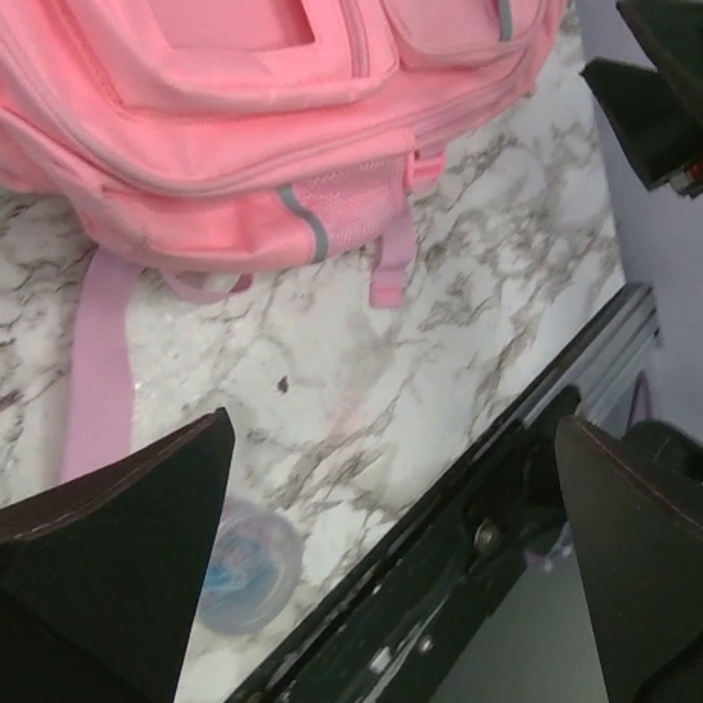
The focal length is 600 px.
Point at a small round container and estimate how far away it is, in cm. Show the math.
Pixel: (249, 577)
Opposite edges: (237, 636), (269, 511)
Size in pixels = √((269 - 237)² + (636 - 511)²) = 129 px
Real size ≈ 5.8 cm
Depth = focal length · real size / size in pixels = 600 · 5.8 / 129 = 27.0 cm
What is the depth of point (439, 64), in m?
0.33
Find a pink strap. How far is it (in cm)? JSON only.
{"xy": [93, 362], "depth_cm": 27.3}
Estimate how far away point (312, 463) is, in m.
0.37
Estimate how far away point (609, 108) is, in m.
0.35
